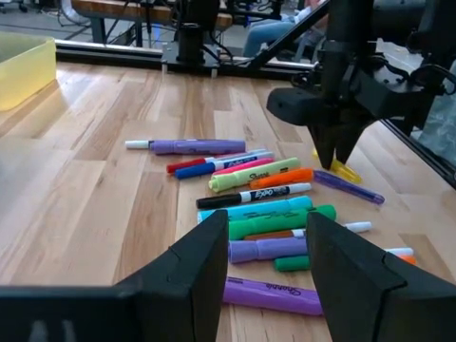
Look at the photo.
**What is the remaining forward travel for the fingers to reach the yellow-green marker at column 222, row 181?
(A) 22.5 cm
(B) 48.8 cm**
(A) 22.5 cm

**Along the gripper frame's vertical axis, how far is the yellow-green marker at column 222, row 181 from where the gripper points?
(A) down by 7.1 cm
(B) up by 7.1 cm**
(A) down by 7.1 cm

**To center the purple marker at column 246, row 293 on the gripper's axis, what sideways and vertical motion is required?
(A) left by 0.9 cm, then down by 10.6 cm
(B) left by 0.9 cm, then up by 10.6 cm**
(A) left by 0.9 cm, then down by 10.6 cm

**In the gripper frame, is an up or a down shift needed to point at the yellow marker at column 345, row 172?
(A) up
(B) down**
(B) down

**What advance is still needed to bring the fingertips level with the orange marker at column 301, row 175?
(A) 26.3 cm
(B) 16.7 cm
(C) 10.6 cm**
(A) 26.3 cm

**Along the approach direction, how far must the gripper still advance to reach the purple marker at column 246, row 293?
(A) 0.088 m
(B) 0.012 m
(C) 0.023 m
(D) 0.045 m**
(A) 0.088 m

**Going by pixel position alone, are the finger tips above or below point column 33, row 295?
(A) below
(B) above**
(B) above

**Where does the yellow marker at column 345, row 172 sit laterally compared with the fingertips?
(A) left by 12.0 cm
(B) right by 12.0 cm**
(B) right by 12.0 cm

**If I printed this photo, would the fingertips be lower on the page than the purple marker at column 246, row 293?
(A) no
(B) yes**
(A) no

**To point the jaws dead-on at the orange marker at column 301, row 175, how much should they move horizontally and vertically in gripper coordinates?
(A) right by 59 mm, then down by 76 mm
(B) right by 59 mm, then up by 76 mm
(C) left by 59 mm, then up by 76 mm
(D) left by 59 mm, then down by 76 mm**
(A) right by 59 mm, then down by 76 mm

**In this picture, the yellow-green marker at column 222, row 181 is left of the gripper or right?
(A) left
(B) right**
(A) left

